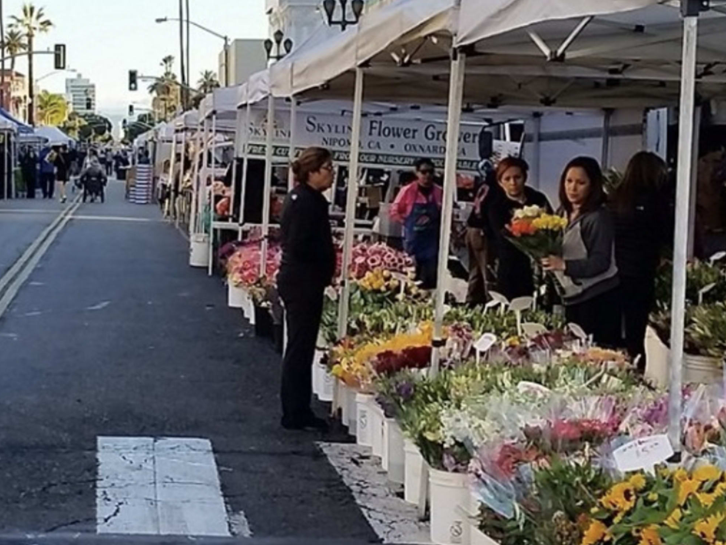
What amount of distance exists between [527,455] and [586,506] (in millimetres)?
734

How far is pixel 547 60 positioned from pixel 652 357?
6.79ft

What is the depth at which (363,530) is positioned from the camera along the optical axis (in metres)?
7.58

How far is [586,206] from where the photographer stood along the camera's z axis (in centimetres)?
916

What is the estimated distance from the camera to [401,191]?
17.6 metres

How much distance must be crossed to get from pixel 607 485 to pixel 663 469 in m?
0.19

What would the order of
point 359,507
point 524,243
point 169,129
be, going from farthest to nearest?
1. point 169,129
2. point 524,243
3. point 359,507

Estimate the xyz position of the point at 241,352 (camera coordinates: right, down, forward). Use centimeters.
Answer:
(-110, 72, 1414)

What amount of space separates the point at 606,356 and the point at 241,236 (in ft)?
43.6

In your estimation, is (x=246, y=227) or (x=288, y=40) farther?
(x=288, y=40)

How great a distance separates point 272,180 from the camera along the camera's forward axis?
21.3 m

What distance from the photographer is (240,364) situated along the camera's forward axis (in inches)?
526

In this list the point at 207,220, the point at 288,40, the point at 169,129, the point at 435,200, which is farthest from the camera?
the point at 169,129

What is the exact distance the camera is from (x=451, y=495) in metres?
6.81

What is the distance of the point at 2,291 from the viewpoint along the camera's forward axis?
64.3 feet

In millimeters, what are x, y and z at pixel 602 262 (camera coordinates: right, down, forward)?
(1438, -62, 9203)

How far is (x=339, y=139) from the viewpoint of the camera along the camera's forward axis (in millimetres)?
15734

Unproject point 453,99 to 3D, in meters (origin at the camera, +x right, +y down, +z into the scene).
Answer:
(0.47, -0.90, 7.98)

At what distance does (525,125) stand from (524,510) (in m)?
15.8

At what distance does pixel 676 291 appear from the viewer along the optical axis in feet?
17.9

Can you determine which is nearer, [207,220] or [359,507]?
[359,507]

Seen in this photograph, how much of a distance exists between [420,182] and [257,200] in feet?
18.4

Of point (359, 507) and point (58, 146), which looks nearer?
point (359, 507)
